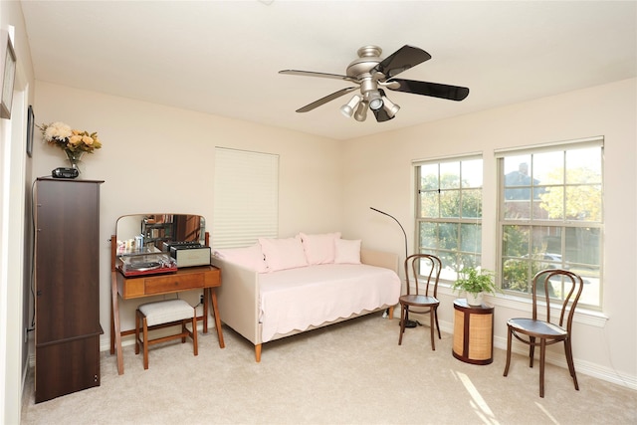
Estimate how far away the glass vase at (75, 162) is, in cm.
289.8
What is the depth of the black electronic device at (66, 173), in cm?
263.9
